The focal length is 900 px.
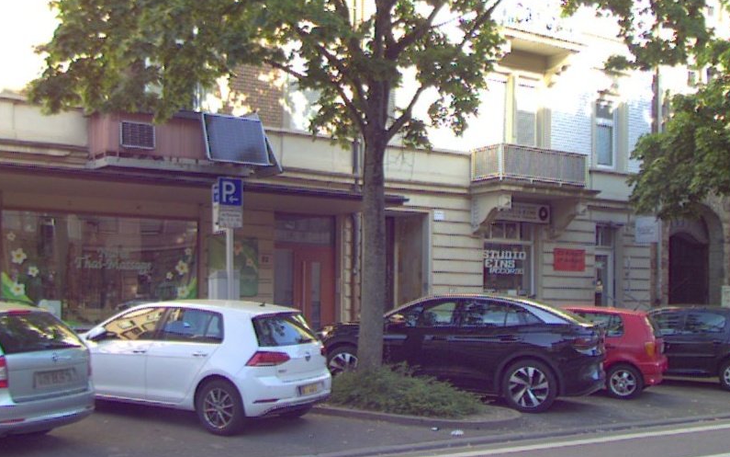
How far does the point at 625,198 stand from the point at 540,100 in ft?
13.1

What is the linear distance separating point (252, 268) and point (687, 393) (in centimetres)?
884

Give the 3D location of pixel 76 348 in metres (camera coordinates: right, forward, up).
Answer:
(-2.98, 9.01, -1.19)

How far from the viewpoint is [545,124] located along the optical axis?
25.0 m

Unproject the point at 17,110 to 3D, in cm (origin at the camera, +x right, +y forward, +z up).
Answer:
(-649, 1642, 211)

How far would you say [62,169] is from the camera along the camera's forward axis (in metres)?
14.9

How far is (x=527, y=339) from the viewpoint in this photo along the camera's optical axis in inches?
519

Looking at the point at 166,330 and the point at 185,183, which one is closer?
the point at 166,330

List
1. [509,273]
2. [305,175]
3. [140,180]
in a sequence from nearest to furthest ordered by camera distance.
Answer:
[140,180] → [305,175] → [509,273]

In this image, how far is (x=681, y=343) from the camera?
1705 cm

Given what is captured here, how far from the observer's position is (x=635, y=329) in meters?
15.1

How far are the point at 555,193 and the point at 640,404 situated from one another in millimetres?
11043

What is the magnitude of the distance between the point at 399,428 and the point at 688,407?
16.7 feet

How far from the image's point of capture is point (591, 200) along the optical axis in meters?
26.0

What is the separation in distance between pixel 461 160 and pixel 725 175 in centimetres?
714

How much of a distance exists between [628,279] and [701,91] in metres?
6.06

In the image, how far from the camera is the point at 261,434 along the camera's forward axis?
33.0 feet

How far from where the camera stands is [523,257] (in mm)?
25021

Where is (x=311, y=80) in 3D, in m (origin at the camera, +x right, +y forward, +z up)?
(-0.75, 12.46, 1.93)

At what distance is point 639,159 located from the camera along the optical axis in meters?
23.6

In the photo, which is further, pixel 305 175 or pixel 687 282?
pixel 687 282

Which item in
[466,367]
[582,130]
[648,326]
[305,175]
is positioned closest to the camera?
[466,367]

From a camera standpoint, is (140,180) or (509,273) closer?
(140,180)
